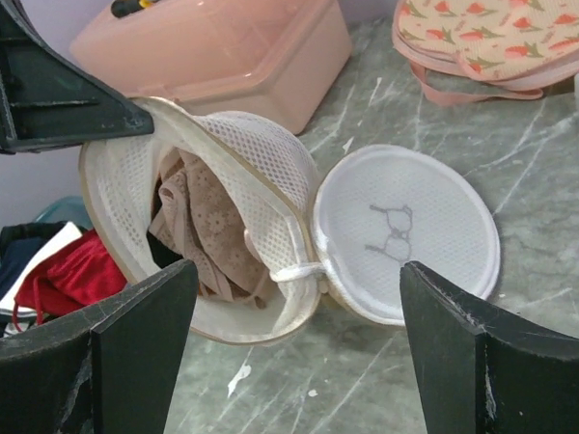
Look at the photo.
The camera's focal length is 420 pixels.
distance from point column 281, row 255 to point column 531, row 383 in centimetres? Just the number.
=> 25.2
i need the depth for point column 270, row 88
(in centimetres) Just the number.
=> 51.5
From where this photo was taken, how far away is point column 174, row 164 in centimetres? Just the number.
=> 31.1
